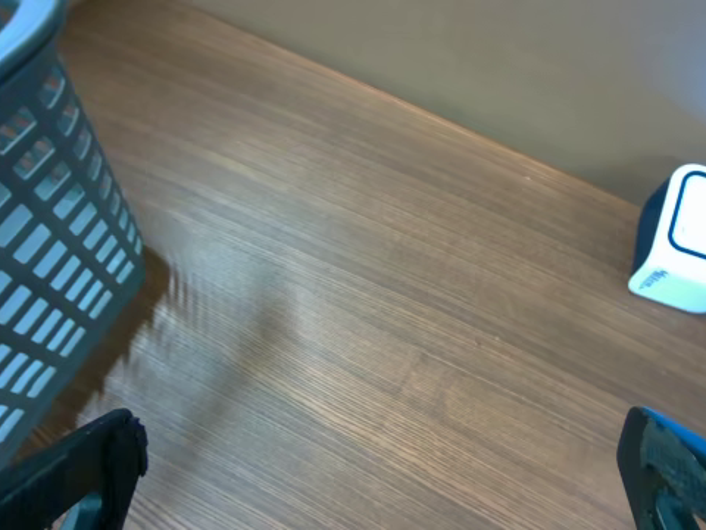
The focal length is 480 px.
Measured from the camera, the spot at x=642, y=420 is 8.4 cm away.
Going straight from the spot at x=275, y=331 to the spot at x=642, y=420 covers 39.9 cm.
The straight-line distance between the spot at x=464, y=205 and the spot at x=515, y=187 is 6.9 cm.
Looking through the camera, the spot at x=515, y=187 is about 54.3 cm away.
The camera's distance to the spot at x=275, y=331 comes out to 46.1 cm.
